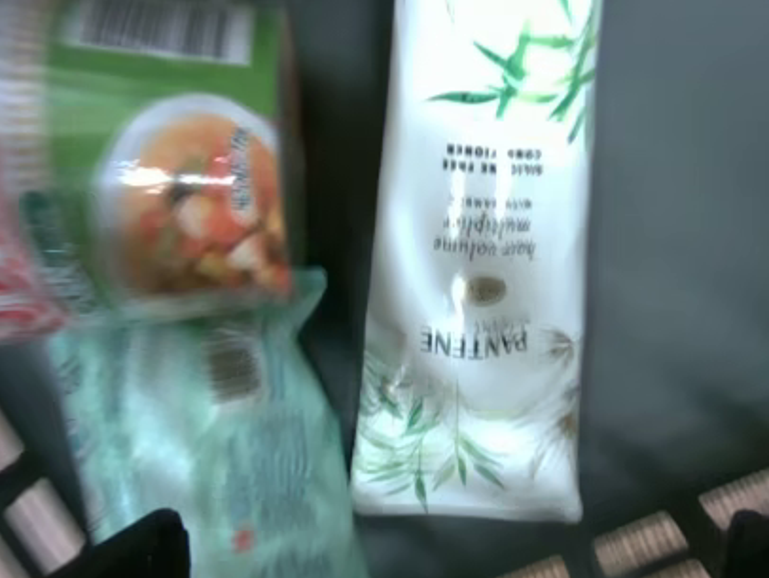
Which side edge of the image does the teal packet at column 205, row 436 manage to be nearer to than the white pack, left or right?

left

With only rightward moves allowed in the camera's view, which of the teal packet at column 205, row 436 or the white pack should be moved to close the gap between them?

the teal packet

